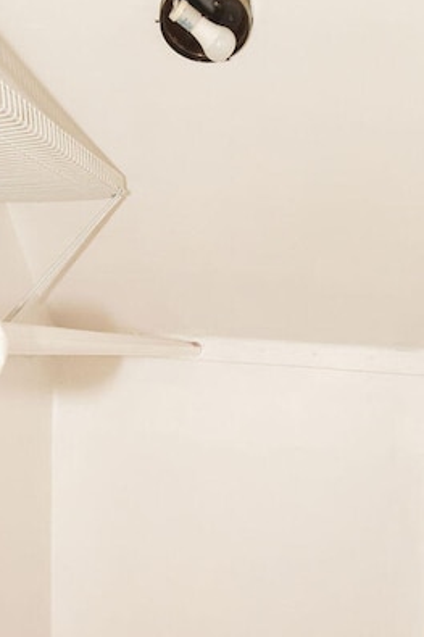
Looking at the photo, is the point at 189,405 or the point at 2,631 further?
the point at 189,405

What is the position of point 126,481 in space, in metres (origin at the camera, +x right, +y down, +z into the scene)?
(-0.24, 0.47, 2.52)

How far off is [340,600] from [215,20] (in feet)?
5.14

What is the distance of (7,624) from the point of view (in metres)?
2.13

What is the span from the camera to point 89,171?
1.63 metres

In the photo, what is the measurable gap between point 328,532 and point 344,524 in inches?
1.9

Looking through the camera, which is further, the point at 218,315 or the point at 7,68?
the point at 218,315

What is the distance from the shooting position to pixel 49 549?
2.49 meters

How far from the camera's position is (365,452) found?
2.45 meters

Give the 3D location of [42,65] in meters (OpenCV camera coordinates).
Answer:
(-0.32, -0.46, 1.71)

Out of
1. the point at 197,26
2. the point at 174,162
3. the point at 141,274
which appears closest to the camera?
the point at 197,26

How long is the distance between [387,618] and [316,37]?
1529 mm

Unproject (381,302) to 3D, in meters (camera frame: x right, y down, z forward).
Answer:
(0.40, -0.03, 2.24)

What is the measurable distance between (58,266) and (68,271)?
0.09m

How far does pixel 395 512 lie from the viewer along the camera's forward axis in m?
2.43

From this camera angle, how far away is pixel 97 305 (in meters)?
2.37

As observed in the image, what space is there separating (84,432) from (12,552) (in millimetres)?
474

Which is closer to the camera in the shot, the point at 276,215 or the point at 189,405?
the point at 276,215

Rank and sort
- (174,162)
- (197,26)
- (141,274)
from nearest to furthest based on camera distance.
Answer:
1. (197,26)
2. (174,162)
3. (141,274)

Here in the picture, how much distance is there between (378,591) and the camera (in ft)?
7.95

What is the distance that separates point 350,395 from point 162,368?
52 cm

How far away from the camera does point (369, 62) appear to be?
1.67m

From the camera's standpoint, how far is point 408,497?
7.96ft
